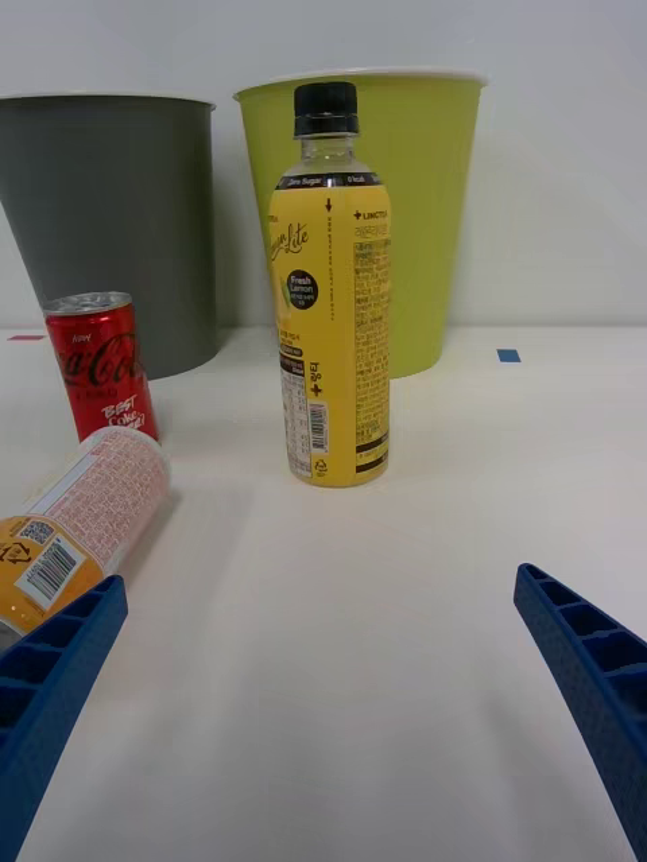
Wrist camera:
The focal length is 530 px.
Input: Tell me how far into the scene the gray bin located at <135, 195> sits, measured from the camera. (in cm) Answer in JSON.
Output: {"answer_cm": 42.1}
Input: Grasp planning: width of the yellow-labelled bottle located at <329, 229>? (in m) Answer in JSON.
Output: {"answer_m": 0.060}
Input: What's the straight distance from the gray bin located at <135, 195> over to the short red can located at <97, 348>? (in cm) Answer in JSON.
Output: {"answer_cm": 17.5}
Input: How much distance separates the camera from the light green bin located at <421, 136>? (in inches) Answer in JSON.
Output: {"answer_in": 14.9}
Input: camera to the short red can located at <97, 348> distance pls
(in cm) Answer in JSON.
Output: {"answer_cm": 31.5}
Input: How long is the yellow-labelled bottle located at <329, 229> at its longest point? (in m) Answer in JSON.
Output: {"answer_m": 0.207}
